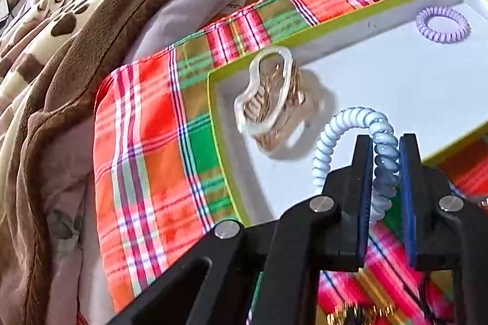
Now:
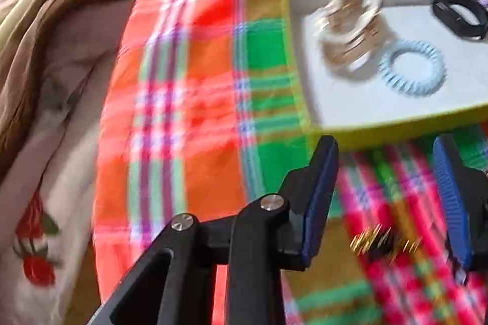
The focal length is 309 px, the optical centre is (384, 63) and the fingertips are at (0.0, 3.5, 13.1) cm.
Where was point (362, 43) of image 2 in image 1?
[291, 117]
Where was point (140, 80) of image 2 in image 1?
[116, 206]
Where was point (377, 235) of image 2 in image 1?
[348, 309]
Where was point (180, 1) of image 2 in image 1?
[128, 114]
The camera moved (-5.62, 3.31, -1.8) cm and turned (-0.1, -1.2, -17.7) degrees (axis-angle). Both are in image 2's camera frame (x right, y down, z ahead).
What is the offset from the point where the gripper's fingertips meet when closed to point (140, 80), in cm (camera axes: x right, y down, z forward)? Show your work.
Same point in image 1: (116, 206)
Lens distortion: too large to triangulate
Depth ≈ 18.9 cm
Right of the camera ≈ -19.4 cm
Down from the camera ≈ 1.4 cm
From the fingertips = (right, down, depth) − fingertips = (-19.4, 1.4, 18.9) − (0.0, 3.5, 13.1) = (-19.4, -2.1, 5.8) cm
Would closing now pinch that exact spot? no
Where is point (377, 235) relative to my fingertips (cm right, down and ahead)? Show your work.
Same point in image 1: (348, 309)
Lens distortion: too large to triangulate
Depth ≈ 15.5 cm
Right of the camera ≈ -0.4 cm
Down from the camera ≈ 9.7 cm
From the fingertips = (right, down, depth) − fingertips = (-0.4, 9.7, 15.5) − (0.0, 3.5, 13.1) = (-0.4, 6.2, 2.4) cm
Would closing now pinch that exact spot? no
